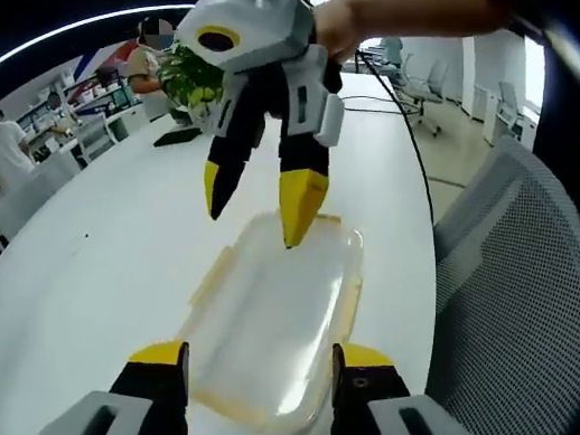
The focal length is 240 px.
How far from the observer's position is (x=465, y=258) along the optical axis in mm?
231

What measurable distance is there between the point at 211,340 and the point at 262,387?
7.1 centimetres

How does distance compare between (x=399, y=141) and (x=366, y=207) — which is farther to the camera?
(x=399, y=141)

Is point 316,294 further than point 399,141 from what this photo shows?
No

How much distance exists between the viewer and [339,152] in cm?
47.1

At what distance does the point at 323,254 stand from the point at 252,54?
220mm

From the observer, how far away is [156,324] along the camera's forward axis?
21.2cm

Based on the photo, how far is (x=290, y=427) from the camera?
0.14m

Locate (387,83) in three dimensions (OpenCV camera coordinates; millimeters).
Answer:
(608, -808, 1173)

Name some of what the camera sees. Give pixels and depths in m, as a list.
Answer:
- container (277, 317): 0.219 m
- white table (86, 294): 0.242 m

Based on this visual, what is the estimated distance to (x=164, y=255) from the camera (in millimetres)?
294

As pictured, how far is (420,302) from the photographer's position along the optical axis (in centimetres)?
21.3

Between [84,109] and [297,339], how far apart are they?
5.96m

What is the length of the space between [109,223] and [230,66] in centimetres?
40.5

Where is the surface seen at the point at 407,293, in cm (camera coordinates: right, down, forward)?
(12.8, 7.8, 22.4)

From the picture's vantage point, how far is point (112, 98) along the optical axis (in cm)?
333.5

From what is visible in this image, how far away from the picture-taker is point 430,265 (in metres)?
0.25

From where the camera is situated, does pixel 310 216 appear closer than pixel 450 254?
Yes
